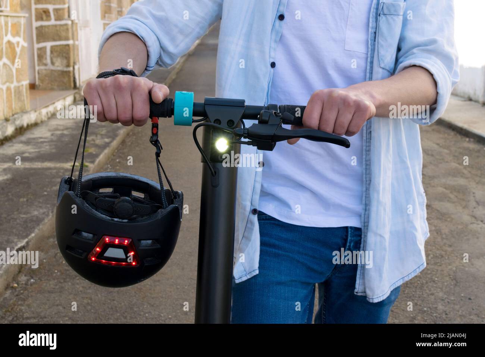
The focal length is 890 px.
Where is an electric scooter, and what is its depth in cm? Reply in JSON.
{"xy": [225, 179], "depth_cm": 141.3}
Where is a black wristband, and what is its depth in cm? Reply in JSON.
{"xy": [117, 73], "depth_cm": 139.1}
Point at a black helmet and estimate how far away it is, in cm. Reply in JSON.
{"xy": [116, 224], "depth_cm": 134.9}
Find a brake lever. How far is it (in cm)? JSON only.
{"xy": [282, 134], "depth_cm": 132.2}
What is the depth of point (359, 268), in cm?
172.8
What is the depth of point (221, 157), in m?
1.401
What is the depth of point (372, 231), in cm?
171.2
